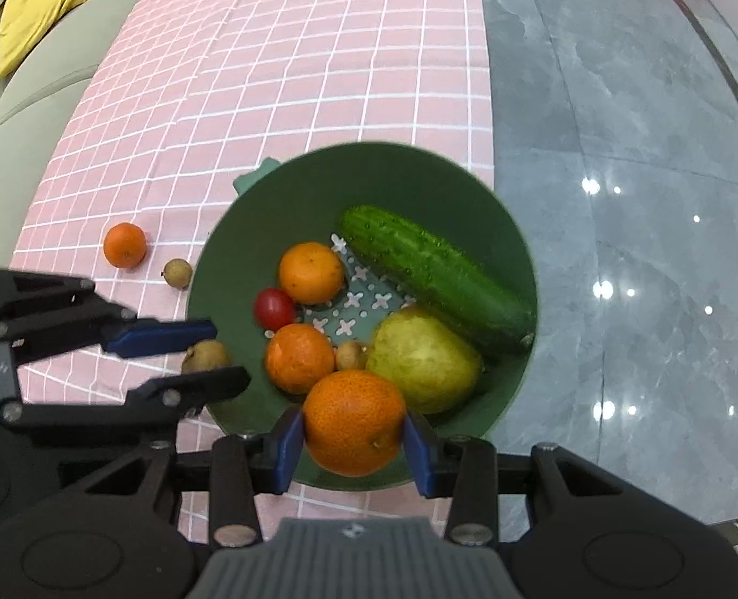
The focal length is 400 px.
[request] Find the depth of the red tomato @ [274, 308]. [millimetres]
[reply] Roughly 260mm.
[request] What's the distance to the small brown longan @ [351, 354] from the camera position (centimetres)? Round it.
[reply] It's about 25cm away.
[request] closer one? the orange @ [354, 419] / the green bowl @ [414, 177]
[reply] Going with the orange.
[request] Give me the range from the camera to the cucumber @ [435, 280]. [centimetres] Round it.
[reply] Approximately 20cm.
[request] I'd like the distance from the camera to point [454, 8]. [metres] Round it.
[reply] Maybe 0.35m.
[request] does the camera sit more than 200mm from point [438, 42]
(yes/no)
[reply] Yes.
